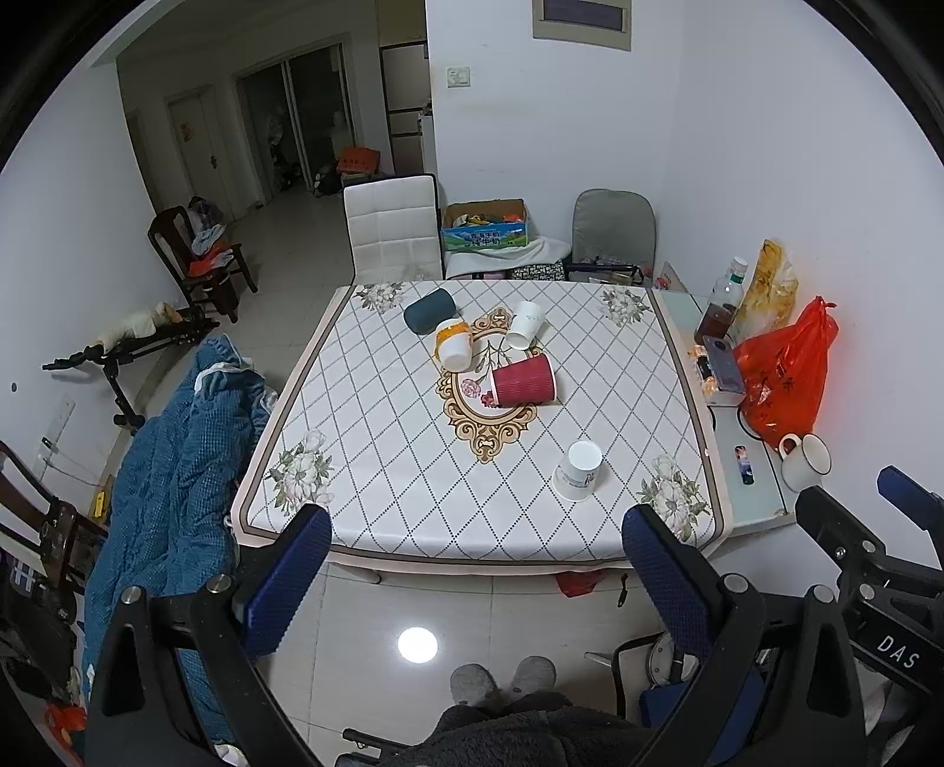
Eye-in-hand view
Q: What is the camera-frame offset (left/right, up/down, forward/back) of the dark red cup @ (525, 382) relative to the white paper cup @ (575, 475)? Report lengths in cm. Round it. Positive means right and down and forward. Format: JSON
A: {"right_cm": -6, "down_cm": -14, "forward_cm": 12}
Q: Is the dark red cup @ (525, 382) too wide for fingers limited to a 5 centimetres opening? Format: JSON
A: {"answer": true}
